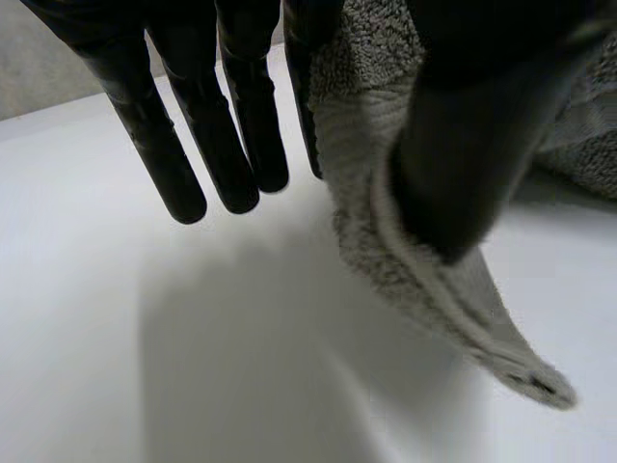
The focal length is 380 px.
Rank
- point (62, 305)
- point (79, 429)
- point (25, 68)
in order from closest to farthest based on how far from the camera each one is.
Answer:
point (79, 429)
point (62, 305)
point (25, 68)

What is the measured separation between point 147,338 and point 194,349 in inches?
1.20

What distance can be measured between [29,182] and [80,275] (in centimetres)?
19.1

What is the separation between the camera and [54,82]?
23.08 inches

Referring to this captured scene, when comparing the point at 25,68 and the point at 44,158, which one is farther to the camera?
the point at 25,68

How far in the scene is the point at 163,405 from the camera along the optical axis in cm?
18.0

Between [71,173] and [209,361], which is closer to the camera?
[209,361]

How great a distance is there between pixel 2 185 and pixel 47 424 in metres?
0.307

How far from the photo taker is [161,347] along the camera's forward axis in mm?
203

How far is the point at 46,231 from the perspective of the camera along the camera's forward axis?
29.8 cm

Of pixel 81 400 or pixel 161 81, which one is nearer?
pixel 81 400

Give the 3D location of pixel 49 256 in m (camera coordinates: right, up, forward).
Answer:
(-0.189, -0.016, 0.273)

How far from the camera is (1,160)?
433mm

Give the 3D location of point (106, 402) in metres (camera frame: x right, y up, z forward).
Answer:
(-0.099, -0.082, 0.184)

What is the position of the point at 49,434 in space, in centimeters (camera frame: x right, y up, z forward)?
(-12.1, -9.3, 17.5)

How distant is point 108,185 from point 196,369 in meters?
0.224

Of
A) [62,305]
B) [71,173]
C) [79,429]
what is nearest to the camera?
[79,429]

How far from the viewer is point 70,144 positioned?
1.438 ft

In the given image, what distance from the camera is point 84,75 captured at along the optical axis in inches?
23.43

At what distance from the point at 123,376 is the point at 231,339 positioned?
57 millimetres

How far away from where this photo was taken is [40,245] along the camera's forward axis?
0.286 metres

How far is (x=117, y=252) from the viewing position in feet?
0.870

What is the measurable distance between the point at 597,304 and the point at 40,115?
697 mm
